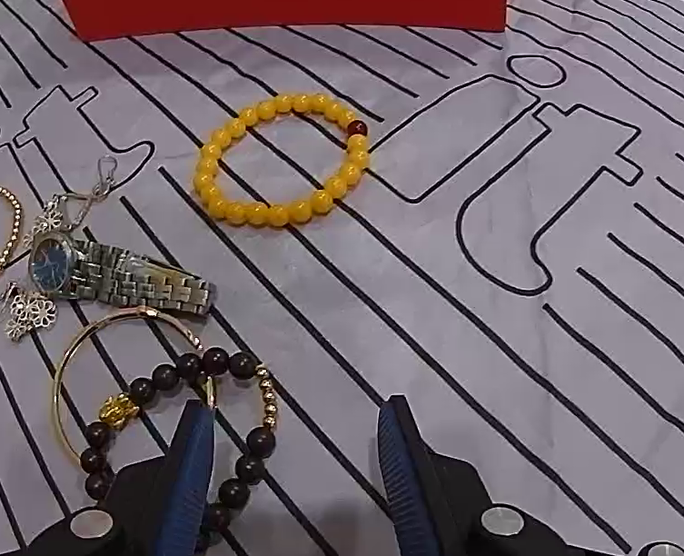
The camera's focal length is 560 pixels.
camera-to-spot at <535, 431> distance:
0.145 metres.
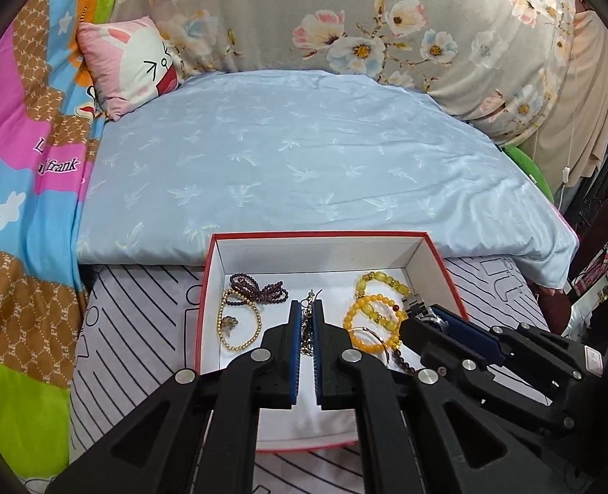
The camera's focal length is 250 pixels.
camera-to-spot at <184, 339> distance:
0.211 metres.
